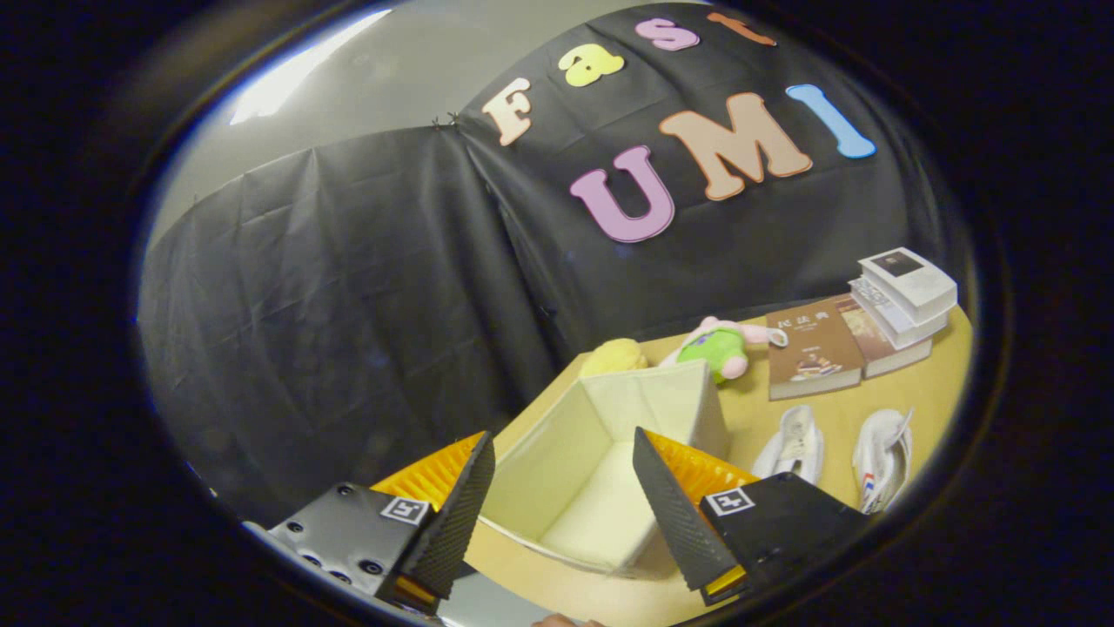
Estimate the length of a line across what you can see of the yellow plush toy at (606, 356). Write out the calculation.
Real size ~ 13.2 cm
Edges: (584, 360), (642, 352)
Size in pixels = sqrt((642 - 584)**2 + (360 - 352)**2) = 59 px
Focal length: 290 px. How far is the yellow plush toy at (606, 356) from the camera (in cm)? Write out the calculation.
Depth = focal length * real size / size in pixels = 290 * 13.2 / 59 = 64.9 cm
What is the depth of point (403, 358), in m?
0.742
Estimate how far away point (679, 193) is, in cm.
70.2
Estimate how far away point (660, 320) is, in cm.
93.0
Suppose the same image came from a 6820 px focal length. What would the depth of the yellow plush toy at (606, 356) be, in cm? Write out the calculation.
Depth = focal length * real size / size in pixels = 6820 * 13.2 / 59 = 1525.8 cm
